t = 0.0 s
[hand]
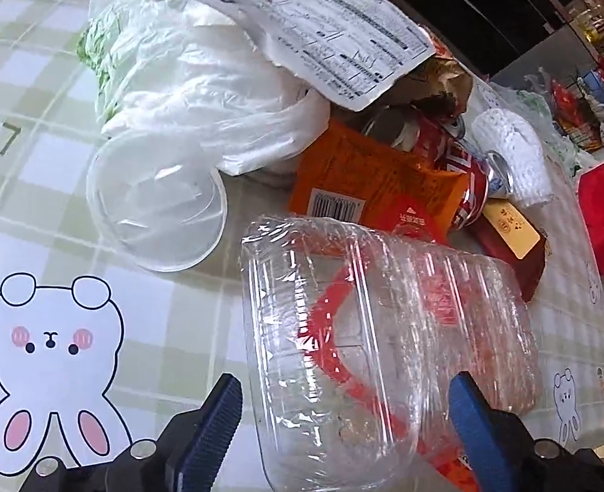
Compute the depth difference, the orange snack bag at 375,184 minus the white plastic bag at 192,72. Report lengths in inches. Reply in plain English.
The gap is 3in.
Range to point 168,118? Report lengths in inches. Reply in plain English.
Maybe 5in.
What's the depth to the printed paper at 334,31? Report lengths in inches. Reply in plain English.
About 6in.
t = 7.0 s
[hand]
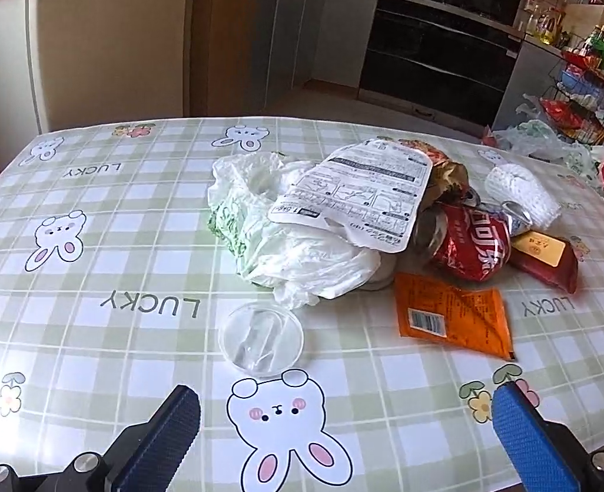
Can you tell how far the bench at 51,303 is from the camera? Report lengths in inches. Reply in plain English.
Depth: 11in.
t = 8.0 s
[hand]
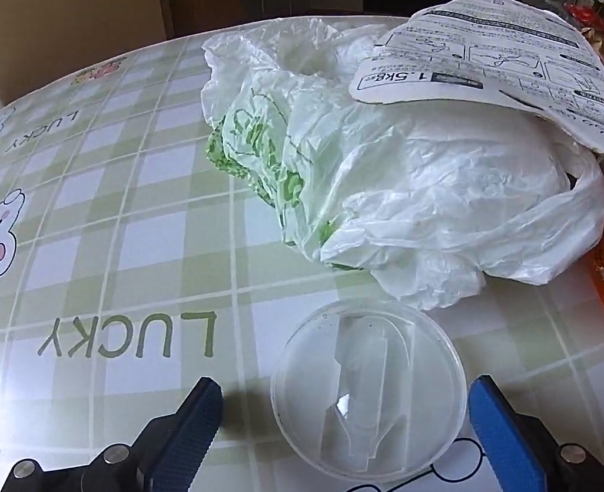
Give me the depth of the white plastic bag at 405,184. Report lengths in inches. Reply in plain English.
Somewhere near 4in.
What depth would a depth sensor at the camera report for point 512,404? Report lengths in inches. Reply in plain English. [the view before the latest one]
3in from the camera.
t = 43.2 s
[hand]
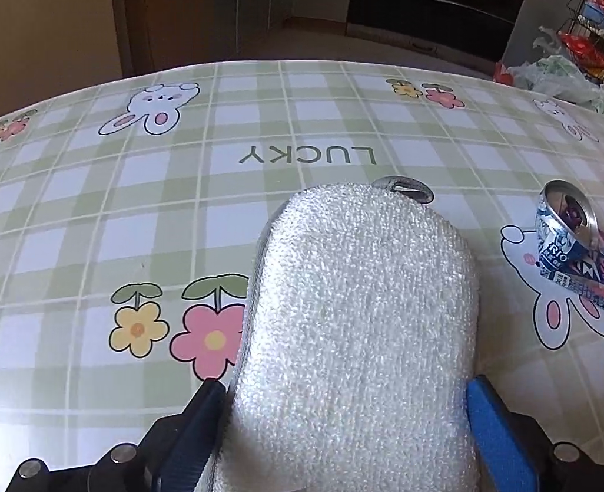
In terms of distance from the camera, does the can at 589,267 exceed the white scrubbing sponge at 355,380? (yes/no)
yes
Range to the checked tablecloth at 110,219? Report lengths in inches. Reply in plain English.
I'd say 8in.
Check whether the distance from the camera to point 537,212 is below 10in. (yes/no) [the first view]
no
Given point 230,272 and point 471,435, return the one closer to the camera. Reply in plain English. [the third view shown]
Point 471,435 is closest.
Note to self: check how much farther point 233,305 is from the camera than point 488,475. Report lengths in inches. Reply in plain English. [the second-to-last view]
About 2in further away.
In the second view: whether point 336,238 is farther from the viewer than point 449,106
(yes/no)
no
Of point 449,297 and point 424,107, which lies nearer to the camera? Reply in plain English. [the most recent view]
Point 449,297, I think.
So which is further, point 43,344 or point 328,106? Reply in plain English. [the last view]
Farther: point 328,106
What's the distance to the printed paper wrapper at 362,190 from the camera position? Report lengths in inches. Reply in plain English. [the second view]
About 12in.
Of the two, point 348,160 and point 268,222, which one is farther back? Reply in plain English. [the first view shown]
Point 348,160 lies farther out.
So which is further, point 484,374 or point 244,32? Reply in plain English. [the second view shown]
Point 244,32, it's more distant.
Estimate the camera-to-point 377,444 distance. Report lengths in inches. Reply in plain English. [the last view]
The camera is 4in from point 377,444.
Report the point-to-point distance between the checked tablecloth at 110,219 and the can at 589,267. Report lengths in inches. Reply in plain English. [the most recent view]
About 12in, straight-line.
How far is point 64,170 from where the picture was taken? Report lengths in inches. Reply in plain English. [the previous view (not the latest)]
Depth: 9in.
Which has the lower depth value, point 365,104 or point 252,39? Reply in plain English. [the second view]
Point 252,39 is closer.
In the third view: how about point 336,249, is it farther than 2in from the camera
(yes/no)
yes
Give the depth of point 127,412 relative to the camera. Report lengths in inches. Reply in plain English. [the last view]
About 5in from the camera.
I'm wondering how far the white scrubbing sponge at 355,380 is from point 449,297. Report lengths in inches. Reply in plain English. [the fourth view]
Estimated: 2in.
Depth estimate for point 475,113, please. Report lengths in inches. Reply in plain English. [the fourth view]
13in from the camera.
